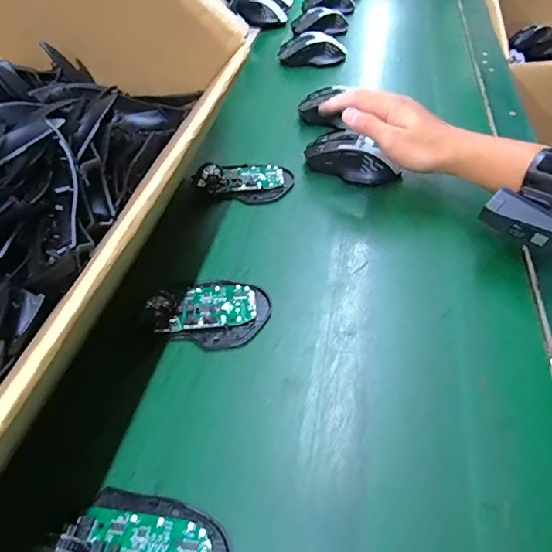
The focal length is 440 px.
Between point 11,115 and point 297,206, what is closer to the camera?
point 11,115

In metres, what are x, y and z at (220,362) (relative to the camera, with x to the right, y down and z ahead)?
(-0.046, 0.072, 0.366)

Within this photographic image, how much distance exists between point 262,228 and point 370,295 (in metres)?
0.14

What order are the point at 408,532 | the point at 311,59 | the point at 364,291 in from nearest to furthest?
the point at 408,532, the point at 364,291, the point at 311,59

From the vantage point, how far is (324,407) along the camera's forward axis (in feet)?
1.11

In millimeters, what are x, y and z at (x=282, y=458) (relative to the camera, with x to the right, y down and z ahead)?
(5, 129, 313)

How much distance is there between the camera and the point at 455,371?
1.180ft

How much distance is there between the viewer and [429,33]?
121.0cm

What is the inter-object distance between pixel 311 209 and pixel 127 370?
0.943 ft

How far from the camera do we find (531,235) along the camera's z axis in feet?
1.27

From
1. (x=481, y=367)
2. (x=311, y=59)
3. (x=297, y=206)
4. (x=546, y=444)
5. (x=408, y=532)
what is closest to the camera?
(x=408, y=532)

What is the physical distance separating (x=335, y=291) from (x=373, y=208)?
0.13m

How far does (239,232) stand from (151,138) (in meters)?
0.14

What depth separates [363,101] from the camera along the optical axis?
46.7 cm

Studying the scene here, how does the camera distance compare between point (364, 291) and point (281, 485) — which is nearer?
point (281, 485)

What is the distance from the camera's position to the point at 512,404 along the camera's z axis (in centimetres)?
33.9

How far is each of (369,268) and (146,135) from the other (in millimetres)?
269

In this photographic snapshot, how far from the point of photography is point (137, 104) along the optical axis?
0.46 meters

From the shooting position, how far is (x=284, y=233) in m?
0.47

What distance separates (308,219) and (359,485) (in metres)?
0.28

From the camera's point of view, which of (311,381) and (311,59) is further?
(311,59)

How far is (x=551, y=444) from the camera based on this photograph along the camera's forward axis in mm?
317

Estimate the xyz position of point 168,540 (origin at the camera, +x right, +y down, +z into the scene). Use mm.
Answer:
(-65, 159, 268)
